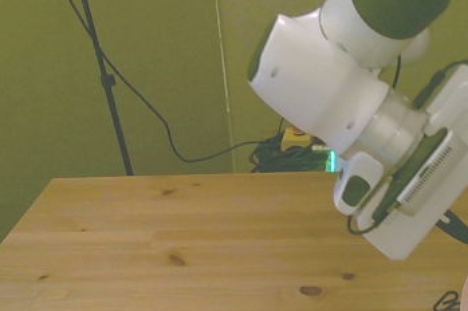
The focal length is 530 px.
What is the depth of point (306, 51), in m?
0.492
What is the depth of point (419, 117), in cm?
51.3
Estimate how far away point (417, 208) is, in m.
0.547
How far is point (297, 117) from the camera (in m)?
0.514
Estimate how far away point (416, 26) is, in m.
0.485
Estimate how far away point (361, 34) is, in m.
0.507
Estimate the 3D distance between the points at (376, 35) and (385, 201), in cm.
16.3
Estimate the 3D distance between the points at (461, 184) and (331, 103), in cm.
15.8
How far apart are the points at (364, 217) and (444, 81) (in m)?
0.156
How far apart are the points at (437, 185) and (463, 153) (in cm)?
4.0
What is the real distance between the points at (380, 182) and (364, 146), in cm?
4.2
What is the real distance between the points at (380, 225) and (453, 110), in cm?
13.6
